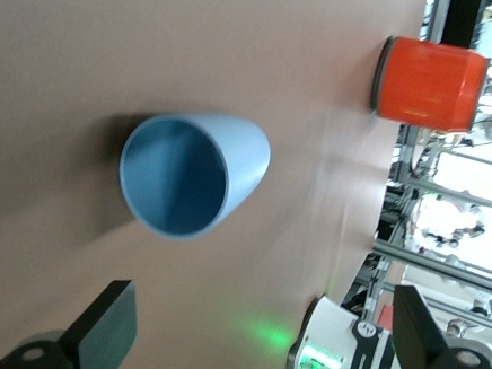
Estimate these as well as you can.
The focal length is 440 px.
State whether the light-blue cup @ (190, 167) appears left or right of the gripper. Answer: Left.
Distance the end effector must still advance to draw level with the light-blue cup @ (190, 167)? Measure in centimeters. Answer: Approx. 15.2 cm.
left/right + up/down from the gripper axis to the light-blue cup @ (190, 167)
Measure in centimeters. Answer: Left: 6.3 cm, up: 3.2 cm.
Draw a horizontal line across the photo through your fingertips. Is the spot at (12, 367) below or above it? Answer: Below.
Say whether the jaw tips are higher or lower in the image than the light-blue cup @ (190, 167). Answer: Lower.
